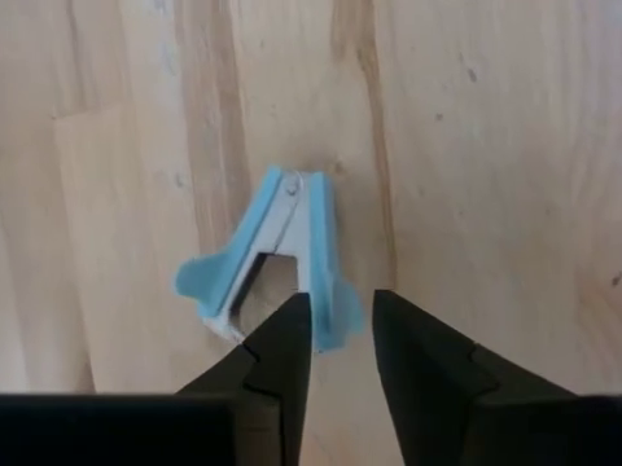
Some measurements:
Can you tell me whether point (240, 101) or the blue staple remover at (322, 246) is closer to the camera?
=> The blue staple remover at (322, 246)
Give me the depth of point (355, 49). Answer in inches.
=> 4.9 in
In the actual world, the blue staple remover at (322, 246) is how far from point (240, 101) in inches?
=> 2.3 in
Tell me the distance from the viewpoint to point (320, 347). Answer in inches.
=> 4.6 in
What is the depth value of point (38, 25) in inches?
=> 6.7 in
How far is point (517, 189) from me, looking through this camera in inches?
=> 4.4 in
